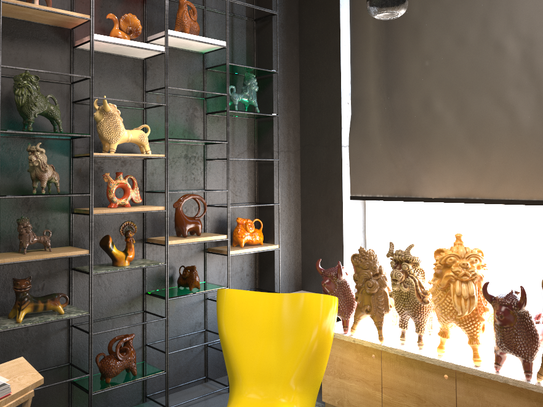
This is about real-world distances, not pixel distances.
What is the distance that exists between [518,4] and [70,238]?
2995 mm

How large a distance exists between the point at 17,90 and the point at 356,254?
209cm

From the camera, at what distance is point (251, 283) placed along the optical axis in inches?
171

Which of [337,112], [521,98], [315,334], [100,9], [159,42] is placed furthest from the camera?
[337,112]

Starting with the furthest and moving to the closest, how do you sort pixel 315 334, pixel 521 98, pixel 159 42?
pixel 159 42 > pixel 521 98 > pixel 315 334

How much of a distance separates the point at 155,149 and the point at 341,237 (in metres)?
1.52

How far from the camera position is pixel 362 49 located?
12.8ft

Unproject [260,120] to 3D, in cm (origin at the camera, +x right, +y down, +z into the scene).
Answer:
(-9, -66, 430)

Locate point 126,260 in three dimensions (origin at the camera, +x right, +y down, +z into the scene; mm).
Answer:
(-881, 343, 3360)

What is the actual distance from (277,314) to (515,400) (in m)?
1.19

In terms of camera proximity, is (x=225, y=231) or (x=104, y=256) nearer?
(x=104, y=256)

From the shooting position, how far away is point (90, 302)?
10.3ft

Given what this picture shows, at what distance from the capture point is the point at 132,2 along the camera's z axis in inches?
139

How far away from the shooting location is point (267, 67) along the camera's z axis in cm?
422

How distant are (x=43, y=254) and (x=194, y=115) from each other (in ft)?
4.79

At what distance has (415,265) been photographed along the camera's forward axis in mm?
2995

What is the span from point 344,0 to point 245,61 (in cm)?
89

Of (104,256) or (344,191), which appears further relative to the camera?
(344,191)

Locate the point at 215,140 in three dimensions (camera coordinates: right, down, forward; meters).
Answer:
(-0.39, -0.43, 3.71)

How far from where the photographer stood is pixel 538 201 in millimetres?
3078

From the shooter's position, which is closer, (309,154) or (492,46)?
(492,46)

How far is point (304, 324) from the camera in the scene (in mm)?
2753

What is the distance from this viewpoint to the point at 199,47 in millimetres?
3756
